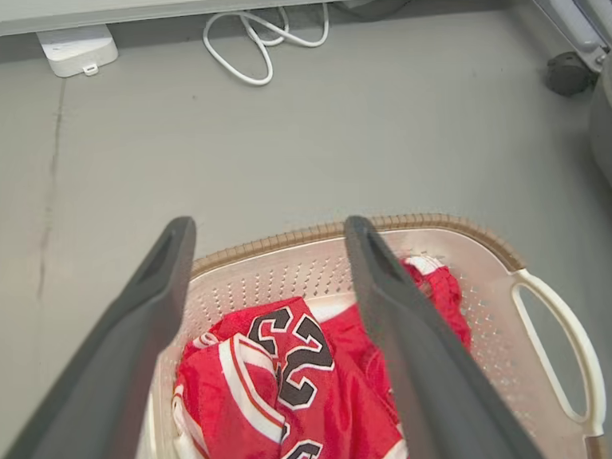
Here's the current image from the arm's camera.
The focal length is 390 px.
Input: How far is pixel <494, 23> to the clothing near <283, 405>? (in mm) Number only.
Output: 686
Input: What distance is the clothing near <283, 405> from the camera at? (in mm) Number only.
Output: 301
Input: How far back from the lens is pixel <397, 28>? (in mm) Number only.
Output: 620
Input: Which object lies further away from the lens, pixel <602, 255> or pixel <241, 338>?
Output: pixel <602, 255>
Input: How far apart are pixel <36, 287> and pixel <397, 28> in real space, point to point? (in mm) Number only.
Output: 628
Input: What depth does the camera see pixel <479, 114> at? (in mm) Number only.
Output: 567
Input: Find the depth of pixel <378, 400>. (in mm) Number only.
Output: 322
Input: depth of pixel <494, 23>
(in mm) Number only.
Output: 650
